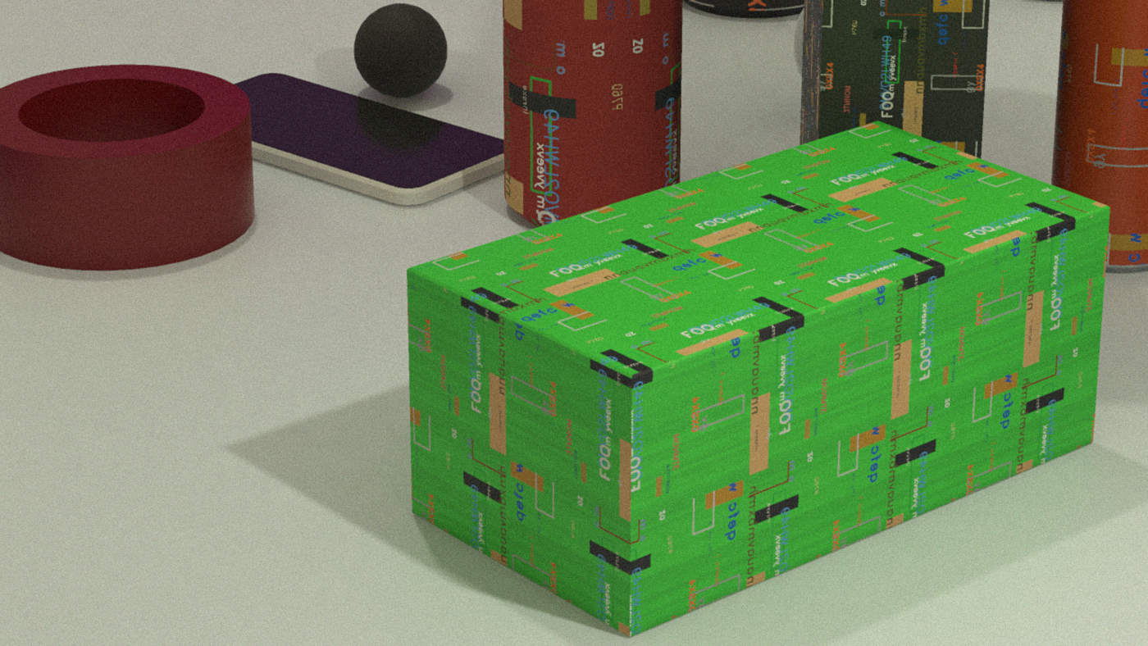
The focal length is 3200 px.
**How much distance lies between the phone located at [364, 142] and the box located at [751, 368], point to point? In m, please.**
Around 0.423 metres.

**What's the camera depth reading for the ball located at [400, 50]? In m, please.**
Maybe 1.440 metres.

**In this picture, how far from the camera is point [811, 334]? In m, please.**
I'd estimate 1.017 metres.

**Pick the farther one: the phone located at [364, 142] or the box located at [751, 368].**
The phone is deeper.

